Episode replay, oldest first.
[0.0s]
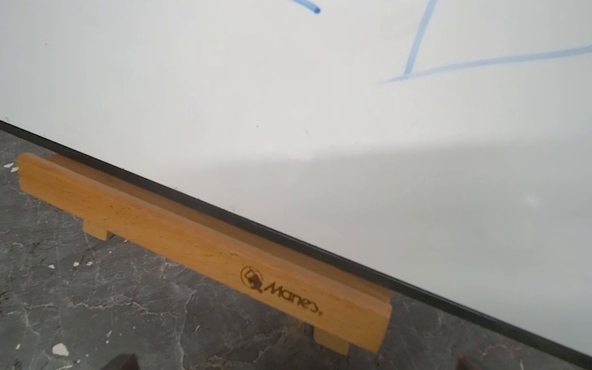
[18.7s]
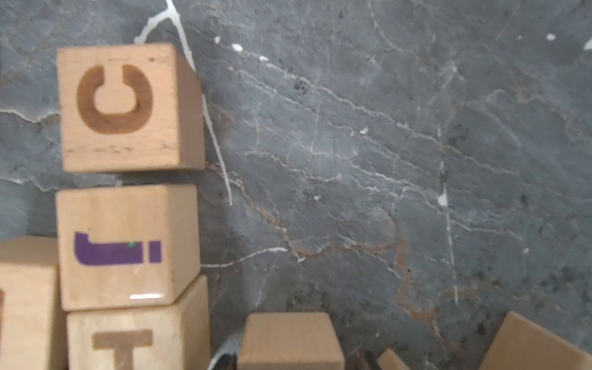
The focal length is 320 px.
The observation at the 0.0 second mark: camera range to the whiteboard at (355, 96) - 115 millimeters
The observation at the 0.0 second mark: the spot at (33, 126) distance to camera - 183 millimeters
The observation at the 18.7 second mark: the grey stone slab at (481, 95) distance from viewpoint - 115 millimeters
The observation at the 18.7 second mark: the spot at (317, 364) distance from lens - 86 millimeters
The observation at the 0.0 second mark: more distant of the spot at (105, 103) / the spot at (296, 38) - The spot at (105, 103)
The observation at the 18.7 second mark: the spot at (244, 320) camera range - 114 millimeters
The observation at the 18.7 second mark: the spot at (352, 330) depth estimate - 116 millimeters
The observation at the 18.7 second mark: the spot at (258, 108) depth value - 112 millimeters
